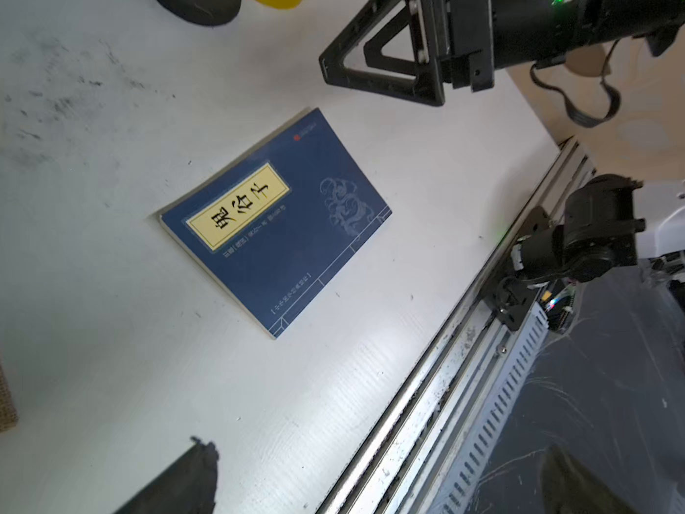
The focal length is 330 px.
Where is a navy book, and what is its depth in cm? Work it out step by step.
Pixel: (274, 225)
Opposite edges: (214, 278), (362, 172)
Size in the image = √((362 − 214)² + (278 − 172)²) = 182 px
True size ≈ 18.4 cm
Depth = focal length × true size / size in the image = 330 × 18.4 / 182 = 33.4 cm
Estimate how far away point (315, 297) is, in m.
0.31
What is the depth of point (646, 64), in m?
0.50
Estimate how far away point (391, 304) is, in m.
0.35
